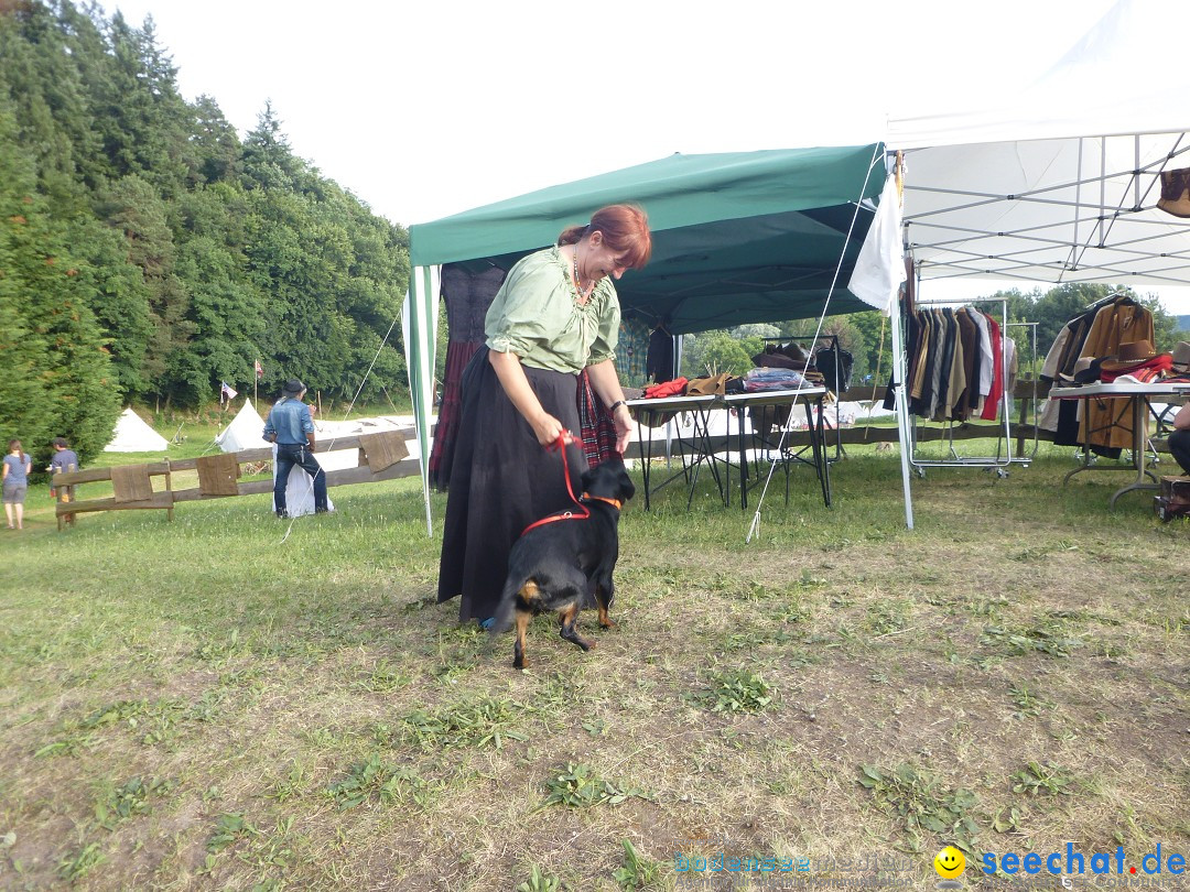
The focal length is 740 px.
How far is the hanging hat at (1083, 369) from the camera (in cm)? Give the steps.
Opposite edges: (1059, 374), (1100, 374)
Real size ≈ 35.0 cm
Size in the image = 1100 - 1059 = 41 px
Depth = focal length × real size / size in the image = 740 × 35.0 / 41 = 631.7 cm
